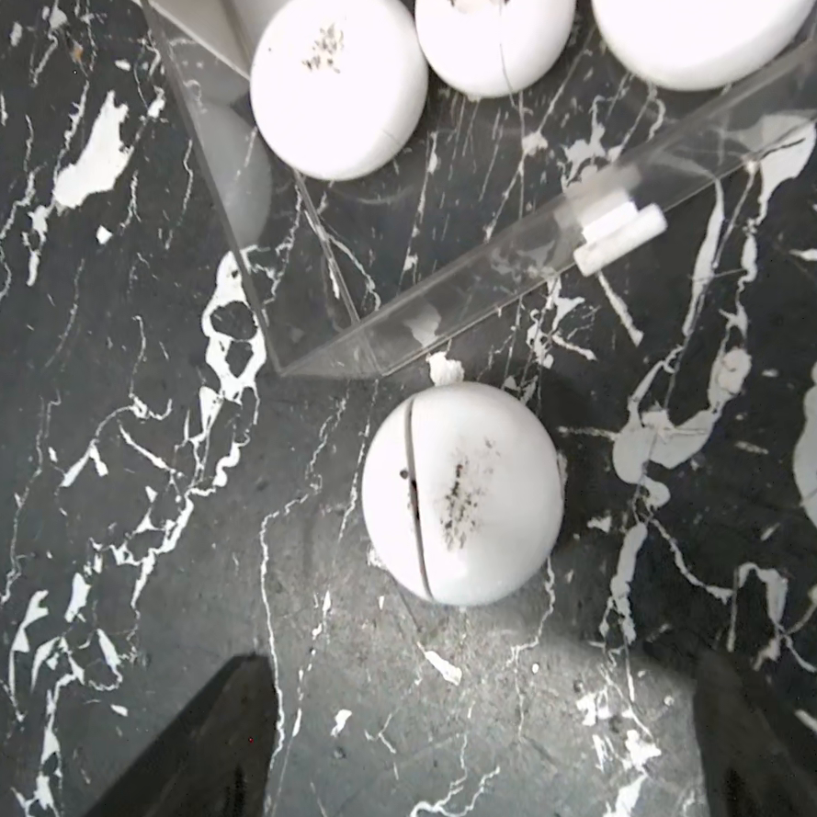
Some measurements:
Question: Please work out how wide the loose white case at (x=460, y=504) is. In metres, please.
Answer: Roughly 0.049 metres

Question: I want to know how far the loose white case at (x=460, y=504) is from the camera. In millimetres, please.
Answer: Roughly 141 millimetres

